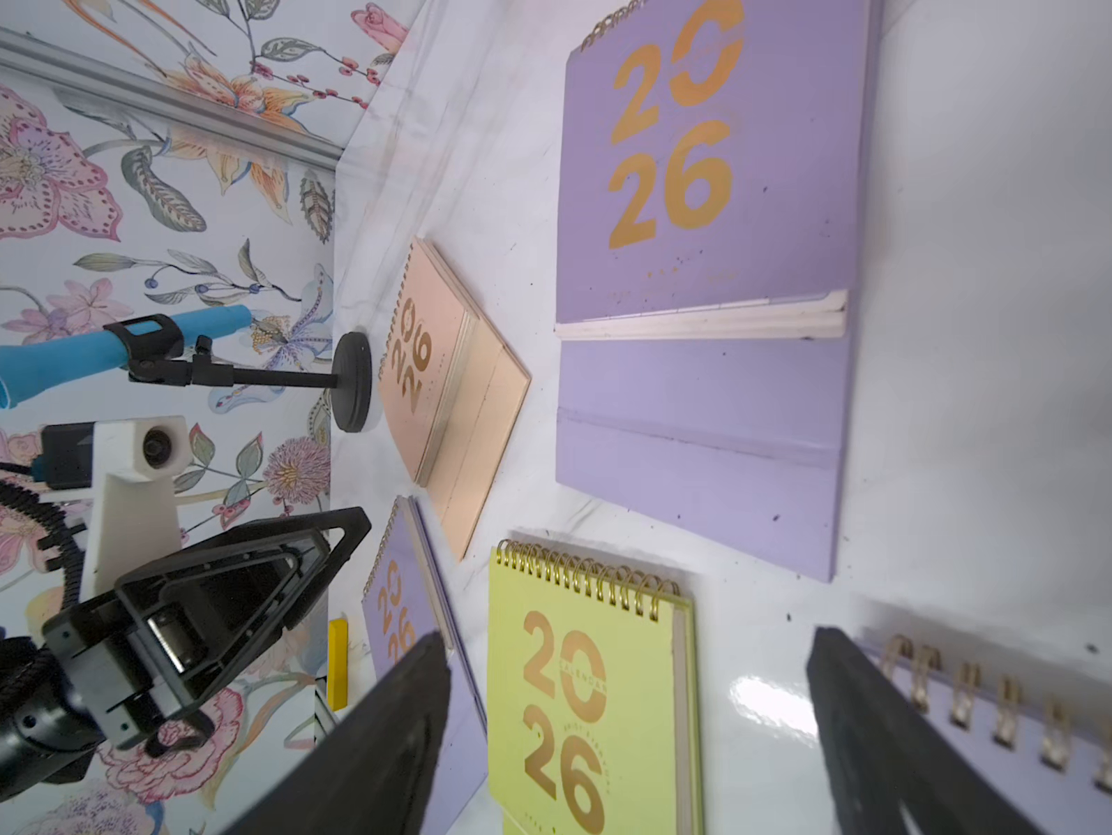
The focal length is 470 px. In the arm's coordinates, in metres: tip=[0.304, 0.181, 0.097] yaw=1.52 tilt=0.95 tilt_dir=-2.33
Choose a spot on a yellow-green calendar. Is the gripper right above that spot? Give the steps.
Yellow-green calendar: at (591, 644)
Where the gripper would land: (819, 585)
Offset right in the picture ≈ -0.101 m
Offset up in the picture ≈ -0.042 m
Picture right, in the arm's axes = (cos(yaw), sin(yaw)) = (cos(1.52), sin(1.52)) = (0.051, 0.999)
Picture up, in the arm's axes = (-sin(yaw), cos(yaw)) = (-0.999, 0.051)
Move = offset right · picture right + offset up · picture up = -0.101 · (0.051, 0.999) + (-0.042) · (-0.999, 0.051) = (0.037, -0.103) m
Goal = tip + move = (0.304, 0.181) + (0.037, -0.103) = (0.341, 0.078) m
Length of the move = √(0.037² + (-0.103)²) = 0.109 m
Lined up (within 0.02 m)? 0.109 ≥ 0.02, so no
